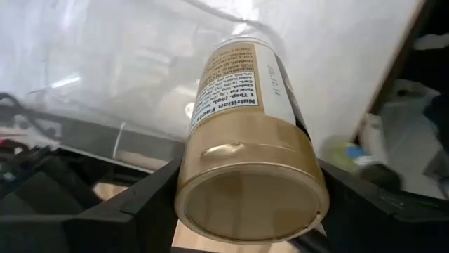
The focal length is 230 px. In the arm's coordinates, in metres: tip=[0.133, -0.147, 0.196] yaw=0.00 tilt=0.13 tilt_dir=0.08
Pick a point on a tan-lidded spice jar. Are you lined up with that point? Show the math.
Tan-lidded spice jar: at (245, 106)
Spot straight below the gripper: (247, 168)
Gap right in the image ≈ -0.003 m
Gap up in the image ≈ 0.032 m
Image right, in the arm's axes = (cos(yaw), sin(yaw)) = (cos(0.00), sin(0.00)) = (1.000, 0.000)
Image up, in the arm's axes = (-sin(yaw), cos(yaw)) = (0.000, 1.000)
Move = gap right × image right + gap up × image up = -0.003 × (1.000, 0.000) + 0.032 × (0.000, 1.000) = (-0.003, 0.032) m
Goal = tip + move = (0.133, -0.147) + (-0.003, 0.032) = (0.130, -0.115) m
Length of the move = √((-0.003)² + 0.032²) = 0.032 m
Lined up (within 0.02 m)? 0.032 ≥ 0.02, so no
